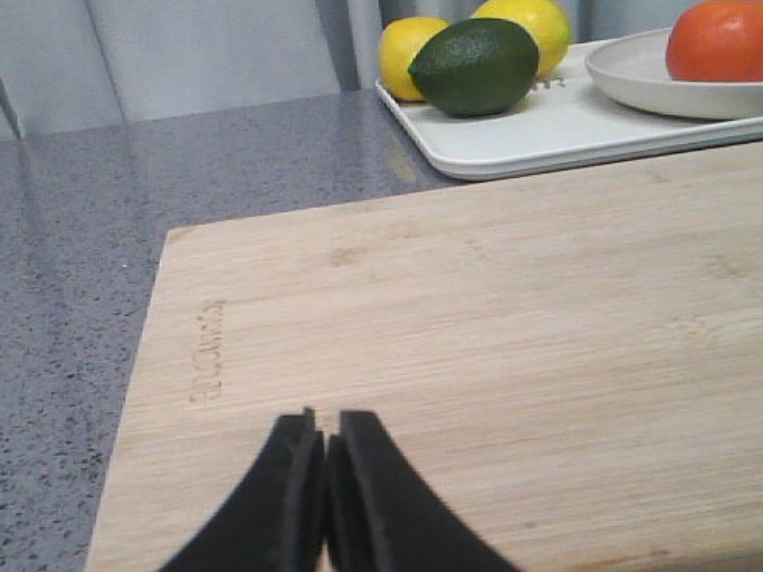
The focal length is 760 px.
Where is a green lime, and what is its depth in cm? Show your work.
Pixel: (476, 67)
Endpoints: (410, 67), (537, 67)
Apparent size = 537 - 410 = 127 px
True size ≈ 8.4 cm
Depth = focal length × true size / apparent size = 760 × 8.4 / 127 = 50.3 cm
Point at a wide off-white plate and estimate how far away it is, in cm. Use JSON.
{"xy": [645, 93], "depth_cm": 46.7}
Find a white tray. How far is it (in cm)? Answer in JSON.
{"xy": [566, 124], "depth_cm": 49.2}
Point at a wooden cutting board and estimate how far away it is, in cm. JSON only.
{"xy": [583, 346], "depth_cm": 23.7}
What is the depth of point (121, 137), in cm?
61.6
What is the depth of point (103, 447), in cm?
24.7
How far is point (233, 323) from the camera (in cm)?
27.6
